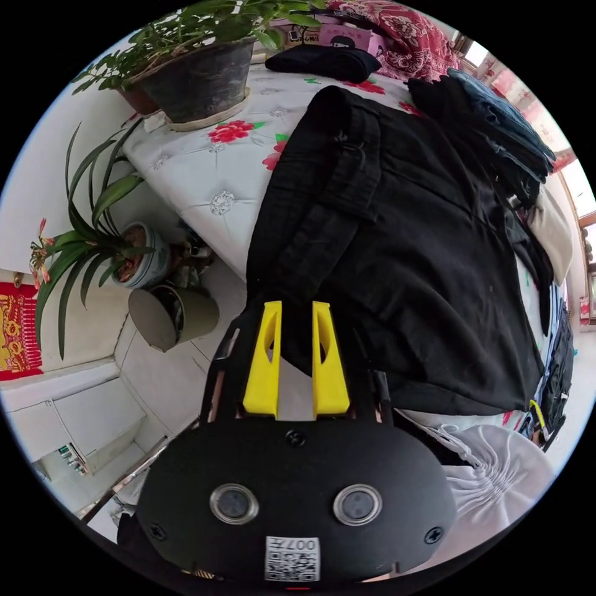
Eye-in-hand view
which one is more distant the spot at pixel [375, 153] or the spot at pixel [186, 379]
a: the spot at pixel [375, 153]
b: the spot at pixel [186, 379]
b
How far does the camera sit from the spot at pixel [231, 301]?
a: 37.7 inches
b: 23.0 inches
a
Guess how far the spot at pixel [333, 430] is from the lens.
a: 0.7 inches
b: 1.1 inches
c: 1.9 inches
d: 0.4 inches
c
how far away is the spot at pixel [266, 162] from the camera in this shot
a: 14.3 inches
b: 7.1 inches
b
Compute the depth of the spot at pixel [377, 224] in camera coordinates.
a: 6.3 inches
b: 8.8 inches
a
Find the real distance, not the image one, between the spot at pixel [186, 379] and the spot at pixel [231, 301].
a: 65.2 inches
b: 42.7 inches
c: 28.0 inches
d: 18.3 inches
c
